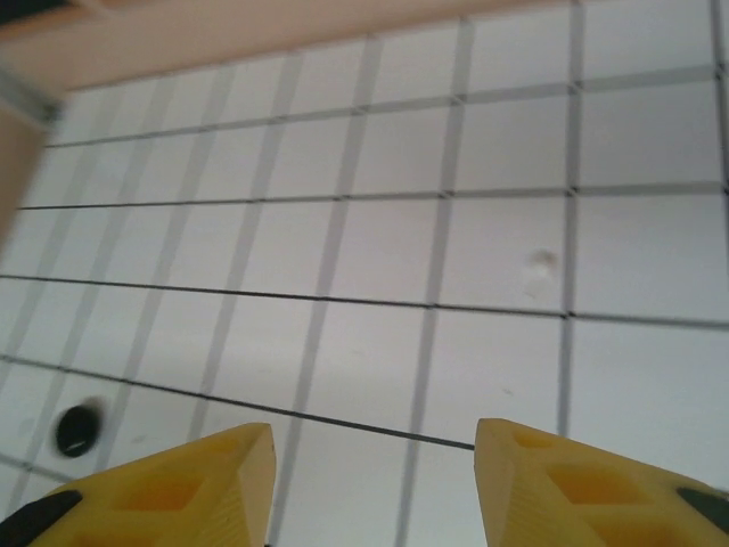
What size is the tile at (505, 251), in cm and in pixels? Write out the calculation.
Actual size ≈ 8.7 cm
Edges: (447, 248), (562, 254)
Apparent size = √((562 - 447)² + (254 - 248)²) = 115 px
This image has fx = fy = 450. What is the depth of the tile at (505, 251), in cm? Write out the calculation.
Depth = focal length × actual size / apparent size = 450 × 8.7 / 115 = 34.0 cm
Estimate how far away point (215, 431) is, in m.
0.392
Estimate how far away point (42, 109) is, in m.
0.713
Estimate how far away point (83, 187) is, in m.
0.588
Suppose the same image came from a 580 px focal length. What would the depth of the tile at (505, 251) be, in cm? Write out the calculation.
Depth = focal length × actual size / apparent size = 580 × 8.7 / 115 = 43.9 cm
